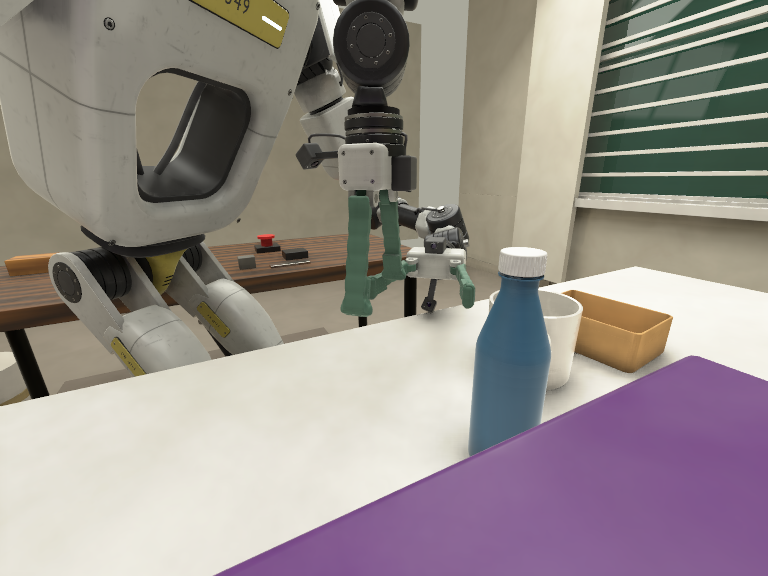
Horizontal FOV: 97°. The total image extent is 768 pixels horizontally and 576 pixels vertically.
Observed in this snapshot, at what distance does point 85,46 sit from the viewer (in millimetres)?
367

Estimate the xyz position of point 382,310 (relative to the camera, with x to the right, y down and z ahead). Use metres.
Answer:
(-0.012, 0.177, 2.671)

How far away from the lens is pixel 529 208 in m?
2.89

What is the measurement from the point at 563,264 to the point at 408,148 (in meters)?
3.30

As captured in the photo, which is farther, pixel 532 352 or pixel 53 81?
pixel 53 81

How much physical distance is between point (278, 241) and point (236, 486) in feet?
4.44

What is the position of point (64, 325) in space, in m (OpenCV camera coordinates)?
(-2.350, 0.276, 2.497)

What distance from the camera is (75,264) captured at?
22.83 inches

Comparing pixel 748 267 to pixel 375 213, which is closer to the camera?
pixel 375 213

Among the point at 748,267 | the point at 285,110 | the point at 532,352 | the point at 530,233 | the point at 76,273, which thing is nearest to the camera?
the point at 532,352

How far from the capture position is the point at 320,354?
0.52 metres

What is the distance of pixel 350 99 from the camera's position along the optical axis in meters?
0.80

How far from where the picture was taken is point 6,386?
130.2 centimetres

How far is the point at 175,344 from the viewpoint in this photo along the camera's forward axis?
608mm

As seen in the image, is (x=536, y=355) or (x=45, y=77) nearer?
(x=536, y=355)

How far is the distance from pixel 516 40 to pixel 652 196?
5.935 ft

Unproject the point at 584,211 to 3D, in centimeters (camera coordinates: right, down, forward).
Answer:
(154.8, -59.1, 262.2)

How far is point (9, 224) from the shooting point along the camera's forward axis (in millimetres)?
3437

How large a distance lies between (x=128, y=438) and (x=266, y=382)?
0.15 m

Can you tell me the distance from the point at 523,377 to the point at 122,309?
991 mm

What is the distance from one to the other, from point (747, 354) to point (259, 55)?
2.913ft

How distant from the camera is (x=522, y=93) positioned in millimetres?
2950

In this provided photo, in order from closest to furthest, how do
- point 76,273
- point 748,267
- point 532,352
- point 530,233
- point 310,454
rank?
point 532,352
point 310,454
point 76,273
point 748,267
point 530,233
